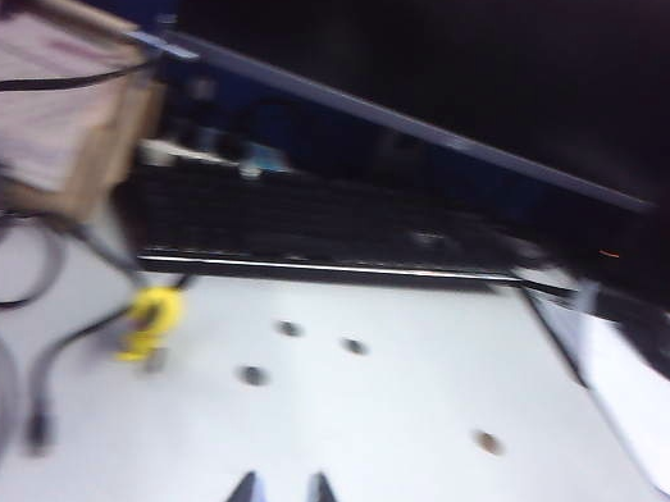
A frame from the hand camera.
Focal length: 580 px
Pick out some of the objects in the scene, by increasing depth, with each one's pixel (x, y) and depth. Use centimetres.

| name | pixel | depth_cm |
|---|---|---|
| black cable | [40, 436] | 29.2 |
| yellow object | [156, 310] | 34.3 |
| small dark round object | [254, 375] | 39.3 |
| small dark round object | [486, 441] | 43.8 |
| small dark round object | [288, 328] | 45.6 |
| black keyboard | [183, 217] | 46.5 |
| small dark round object | [354, 346] | 47.2 |

